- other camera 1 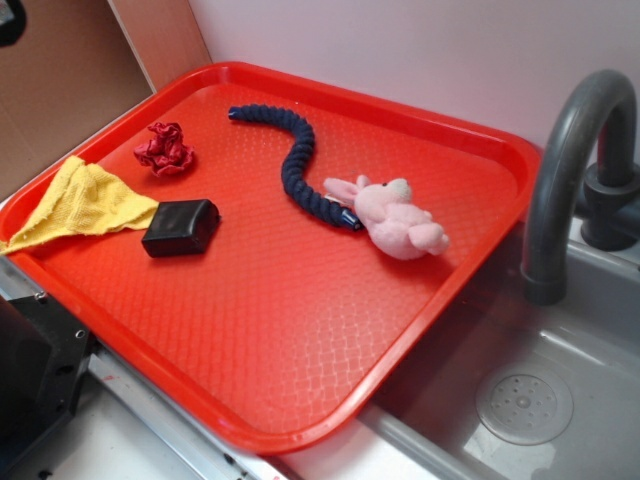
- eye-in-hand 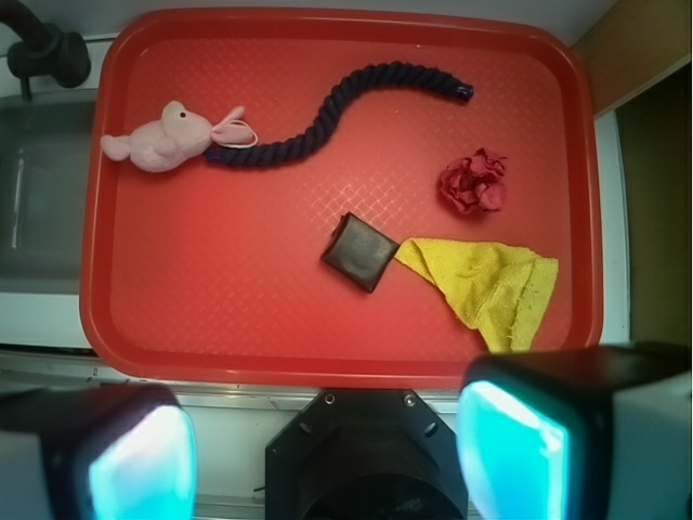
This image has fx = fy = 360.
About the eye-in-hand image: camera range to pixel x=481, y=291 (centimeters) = 26
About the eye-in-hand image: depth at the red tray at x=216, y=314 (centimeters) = 27
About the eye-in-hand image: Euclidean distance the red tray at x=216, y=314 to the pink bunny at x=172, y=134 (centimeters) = 13
